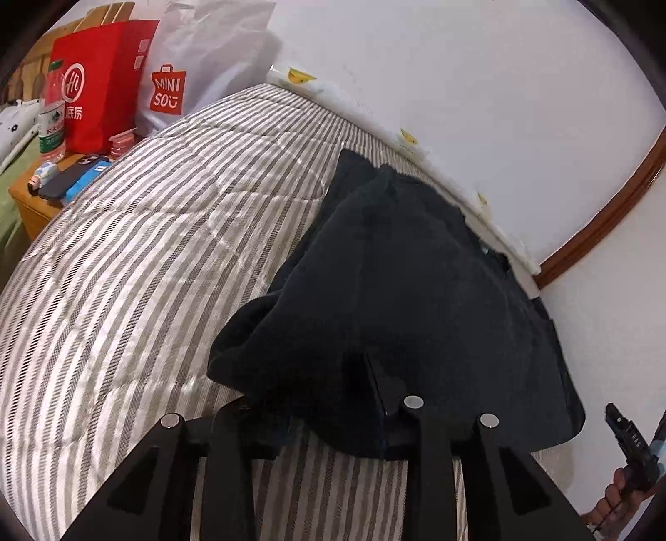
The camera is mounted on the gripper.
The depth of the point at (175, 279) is 11.2 cm.
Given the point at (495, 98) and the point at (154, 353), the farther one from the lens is the point at (495, 98).
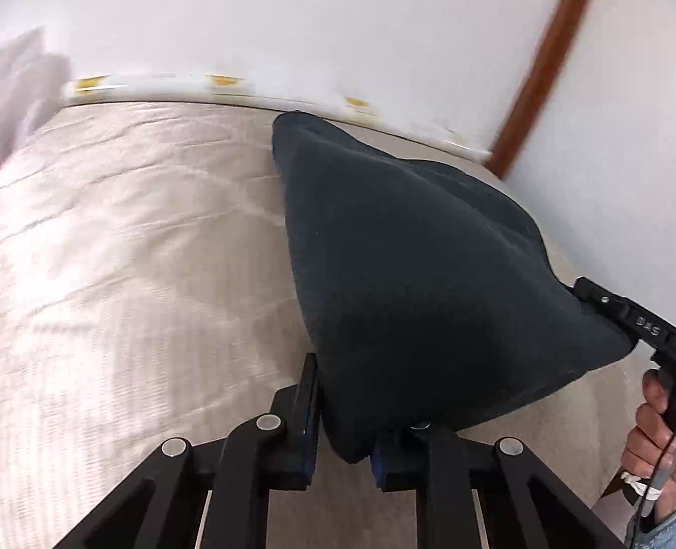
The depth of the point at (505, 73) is 53.5 cm.
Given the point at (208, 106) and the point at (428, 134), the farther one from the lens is the point at (428, 134).
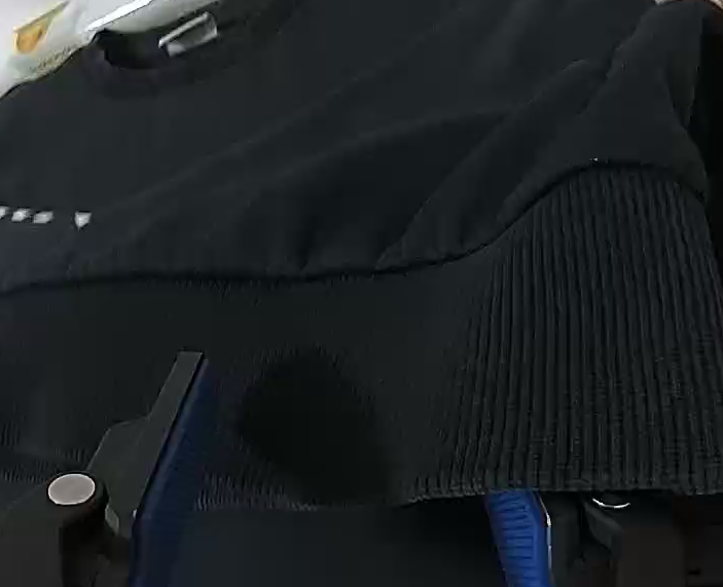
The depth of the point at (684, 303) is 9.7 cm.
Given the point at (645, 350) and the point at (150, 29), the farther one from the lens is the point at (150, 29).
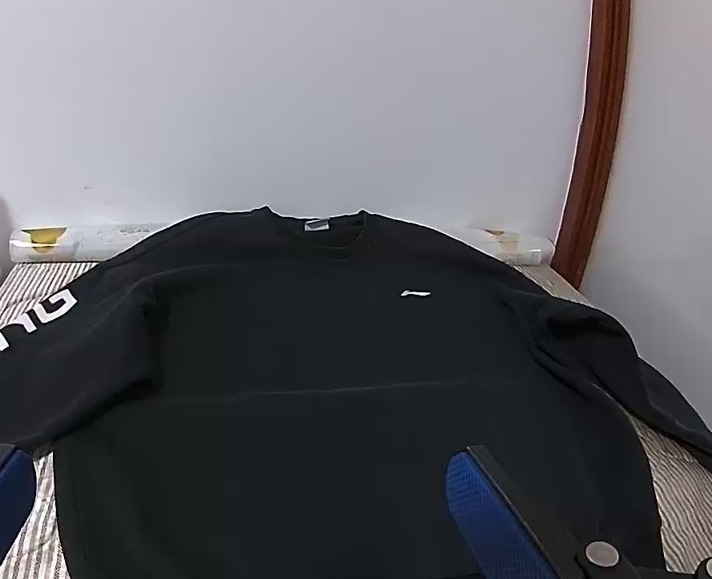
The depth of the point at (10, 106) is 52.9 cm.
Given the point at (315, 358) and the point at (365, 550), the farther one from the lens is the point at (315, 358).
